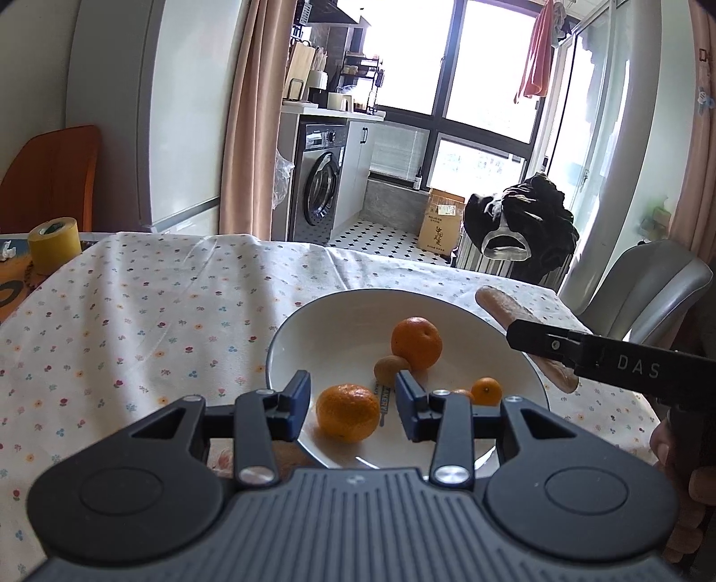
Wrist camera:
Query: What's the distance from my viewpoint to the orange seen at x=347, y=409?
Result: Around 0.188 metres
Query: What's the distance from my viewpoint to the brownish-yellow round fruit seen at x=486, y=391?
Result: Around 0.232 metres
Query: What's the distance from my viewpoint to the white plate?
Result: Around 0.268 metres
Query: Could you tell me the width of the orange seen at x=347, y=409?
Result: Around 0.039 metres
